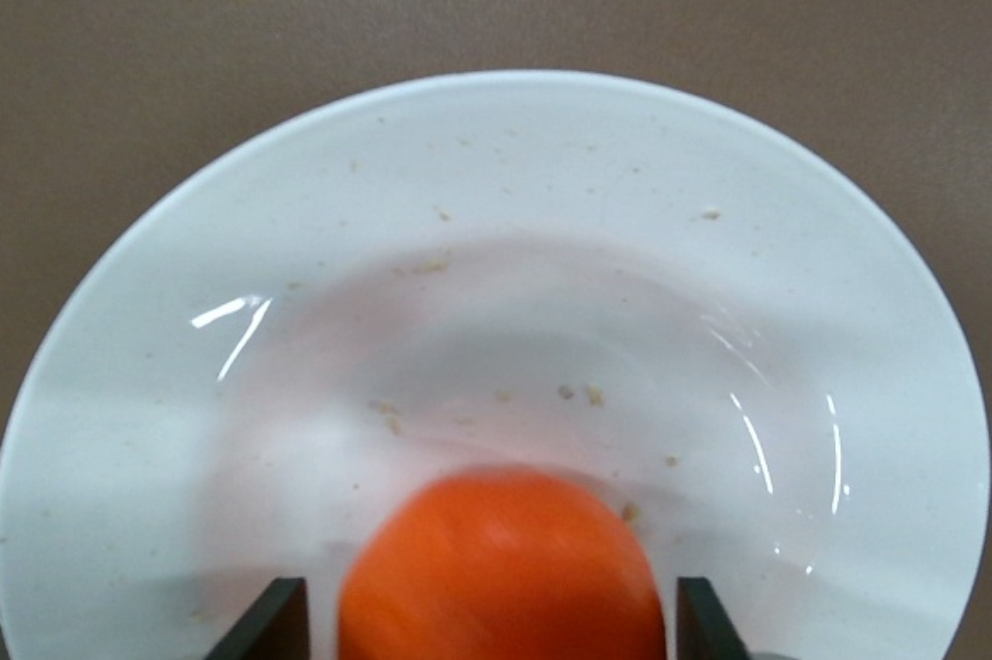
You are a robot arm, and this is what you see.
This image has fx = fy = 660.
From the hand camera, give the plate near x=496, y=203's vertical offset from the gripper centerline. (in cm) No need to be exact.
Up 10 cm
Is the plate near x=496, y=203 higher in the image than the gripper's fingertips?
Yes
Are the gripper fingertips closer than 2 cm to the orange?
No
